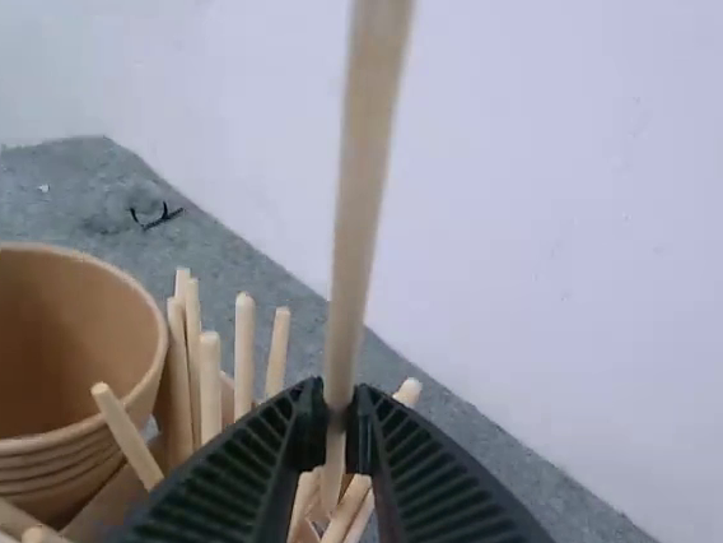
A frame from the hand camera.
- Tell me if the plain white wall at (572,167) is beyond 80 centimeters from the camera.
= No.
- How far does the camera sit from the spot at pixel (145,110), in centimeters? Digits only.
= 59.4
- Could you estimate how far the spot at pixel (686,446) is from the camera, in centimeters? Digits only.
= 35.4
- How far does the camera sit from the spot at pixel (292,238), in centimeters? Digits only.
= 51.8
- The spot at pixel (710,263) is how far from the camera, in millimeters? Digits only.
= 314
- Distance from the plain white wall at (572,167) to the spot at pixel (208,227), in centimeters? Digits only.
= 32.0
